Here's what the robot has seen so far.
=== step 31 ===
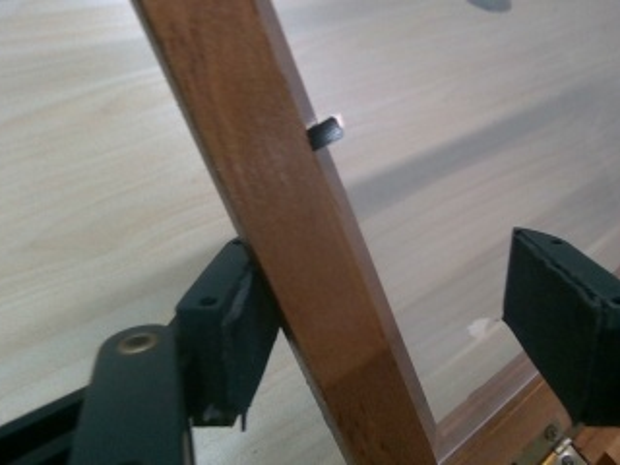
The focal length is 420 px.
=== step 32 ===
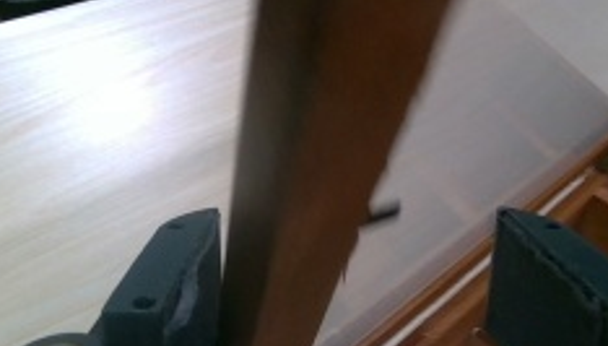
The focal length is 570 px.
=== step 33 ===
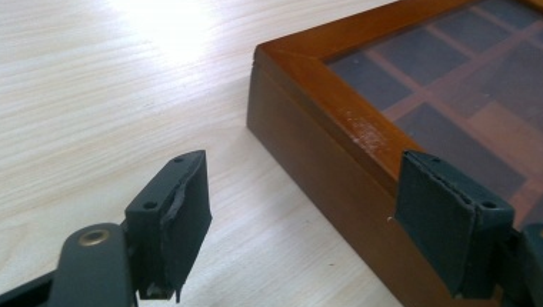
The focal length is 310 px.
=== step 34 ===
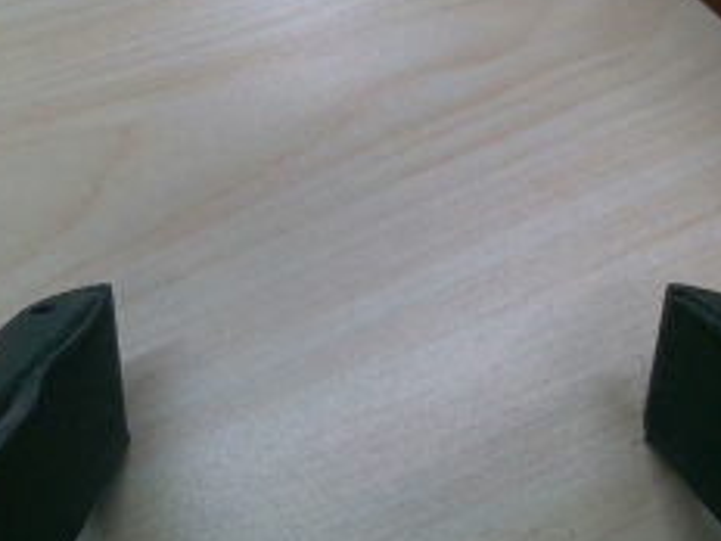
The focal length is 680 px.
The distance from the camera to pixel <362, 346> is 11.0 centimeters.
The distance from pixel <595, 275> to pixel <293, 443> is 5.9 centimeters.
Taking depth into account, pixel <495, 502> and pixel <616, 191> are 6.3 centimeters apart.
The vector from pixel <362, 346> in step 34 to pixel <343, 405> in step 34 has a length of 1.0 centimeters.
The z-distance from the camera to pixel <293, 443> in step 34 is 10.2 centimeters.
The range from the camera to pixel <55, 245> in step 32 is 25.5 centimeters.
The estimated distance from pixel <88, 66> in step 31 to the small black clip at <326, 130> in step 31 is 22.7 centimeters.
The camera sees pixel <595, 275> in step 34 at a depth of 11.9 centimeters.
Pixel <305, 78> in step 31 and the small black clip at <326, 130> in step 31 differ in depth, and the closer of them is the small black clip at <326, 130> in step 31.
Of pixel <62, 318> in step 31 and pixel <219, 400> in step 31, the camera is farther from pixel <62, 318> in step 31.
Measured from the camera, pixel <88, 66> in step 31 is 24.7 centimeters away.
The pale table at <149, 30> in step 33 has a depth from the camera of 25.1 centimeters.
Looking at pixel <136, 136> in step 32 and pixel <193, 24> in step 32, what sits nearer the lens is pixel <136, 136> in step 32.
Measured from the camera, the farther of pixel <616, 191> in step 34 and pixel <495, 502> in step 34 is pixel <616, 191> in step 34.
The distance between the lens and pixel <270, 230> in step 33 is 16.3 centimeters.
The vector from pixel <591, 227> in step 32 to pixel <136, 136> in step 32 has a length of 23.4 centimeters.
